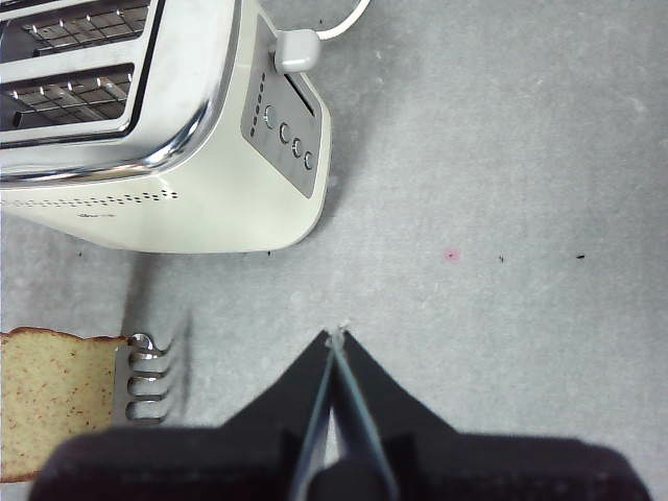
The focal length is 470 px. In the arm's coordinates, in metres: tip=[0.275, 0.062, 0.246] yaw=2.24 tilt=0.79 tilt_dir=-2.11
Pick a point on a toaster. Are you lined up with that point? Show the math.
Toaster: pixel (199, 157)
Spot straight below the gripper: (445, 391)
Gap right in the picture ≈ -0.101 m
Gap up in the picture ≈ 0.111 m
Picture right, in the arm's axes = (cos(yaw), sin(yaw)) = (cos(2.24), sin(2.24)) = (-0.620, 0.784)
Picture up, in the arm's axes = (-sin(yaw), cos(yaw)) = (-0.784, -0.620)
Move = gap right × picture right + gap up × picture up = -0.101 × (-0.620, 0.784) + 0.111 × (-0.784, -0.620) = (-0.024, -0.148) m
Target = tip + move = (0.275, 0.062) + (-0.024, -0.148) = (0.251, -0.086) m
Length of the move = √((-0.024)² + (-0.148)²) = 0.150 m
Lined up (within 0.02 m)? 0.150 ≥ 0.02, so no
